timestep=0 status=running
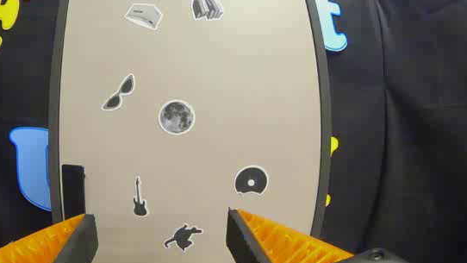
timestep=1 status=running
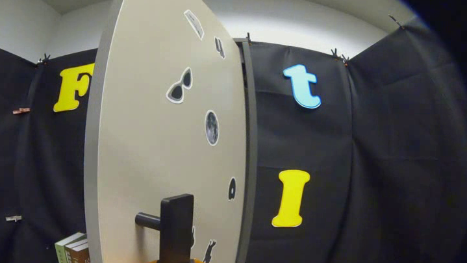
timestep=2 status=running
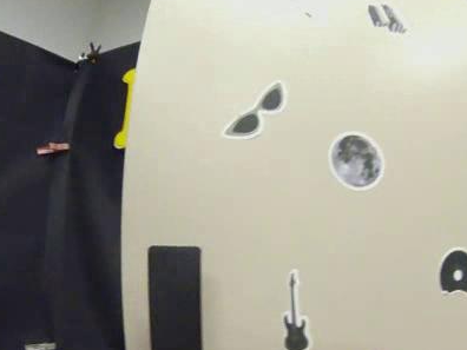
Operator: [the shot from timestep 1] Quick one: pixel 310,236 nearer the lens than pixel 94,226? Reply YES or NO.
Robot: NO.
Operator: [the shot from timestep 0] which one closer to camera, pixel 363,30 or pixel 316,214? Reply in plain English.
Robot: Pixel 316,214.
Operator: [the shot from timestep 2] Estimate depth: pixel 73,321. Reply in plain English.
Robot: Somewhere near 109.1cm.
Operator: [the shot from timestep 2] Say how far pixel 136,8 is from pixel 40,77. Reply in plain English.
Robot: Roughly 53.3cm in a straight line.
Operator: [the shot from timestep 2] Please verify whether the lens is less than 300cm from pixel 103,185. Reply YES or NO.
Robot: YES.
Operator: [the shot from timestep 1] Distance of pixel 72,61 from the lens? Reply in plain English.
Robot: It's 89.1cm away.
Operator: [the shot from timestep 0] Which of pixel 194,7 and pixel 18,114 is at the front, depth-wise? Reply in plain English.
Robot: Pixel 194,7, it seems.
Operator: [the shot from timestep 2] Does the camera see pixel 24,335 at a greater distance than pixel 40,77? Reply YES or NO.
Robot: NO.
